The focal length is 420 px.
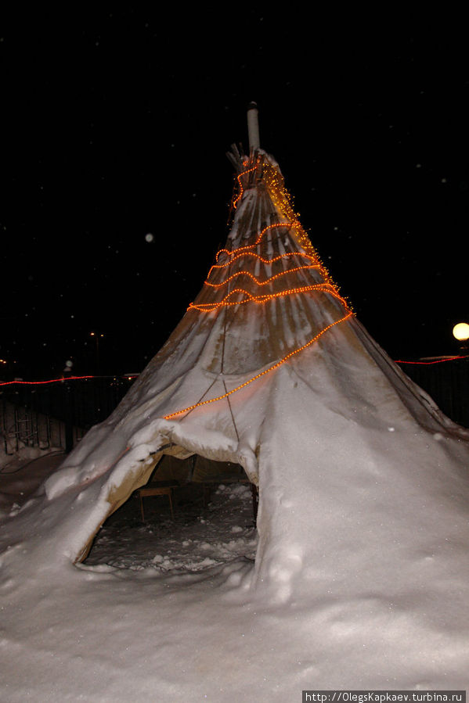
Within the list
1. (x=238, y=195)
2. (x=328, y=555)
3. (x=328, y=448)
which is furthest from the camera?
(x=238, y=195)

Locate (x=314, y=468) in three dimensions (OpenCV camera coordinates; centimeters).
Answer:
(57, 83, 295)

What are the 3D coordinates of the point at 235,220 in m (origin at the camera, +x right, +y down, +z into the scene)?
(0.01, -1.55, 4.91)

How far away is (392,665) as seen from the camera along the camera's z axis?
78.5 inches

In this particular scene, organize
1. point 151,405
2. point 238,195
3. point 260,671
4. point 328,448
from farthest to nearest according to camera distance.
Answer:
point 238,195
point 151,405
point 328,448
point 260,671

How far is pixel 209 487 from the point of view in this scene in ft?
20.5

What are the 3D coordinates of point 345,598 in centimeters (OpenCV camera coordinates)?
(62, 138, 232)

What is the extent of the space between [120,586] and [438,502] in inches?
89.9

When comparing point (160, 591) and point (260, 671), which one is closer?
point (260, 671)

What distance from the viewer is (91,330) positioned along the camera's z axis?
93.9 feet

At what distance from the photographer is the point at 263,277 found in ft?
14.1

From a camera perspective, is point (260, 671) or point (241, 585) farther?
point (241, 585)

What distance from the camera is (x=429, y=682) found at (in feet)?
6.18

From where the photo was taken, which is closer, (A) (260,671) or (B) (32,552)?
(A) (260,671)

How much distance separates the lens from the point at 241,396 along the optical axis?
3.57 meters

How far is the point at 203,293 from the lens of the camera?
185 inches

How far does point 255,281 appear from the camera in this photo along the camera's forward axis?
4266 mm

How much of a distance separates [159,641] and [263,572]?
0.71 meters

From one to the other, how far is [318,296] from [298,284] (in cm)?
23

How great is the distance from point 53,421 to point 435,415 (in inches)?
274

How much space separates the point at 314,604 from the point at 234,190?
4638mm

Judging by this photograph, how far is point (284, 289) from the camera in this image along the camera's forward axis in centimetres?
413

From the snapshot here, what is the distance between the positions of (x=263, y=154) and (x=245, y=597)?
4696 mm
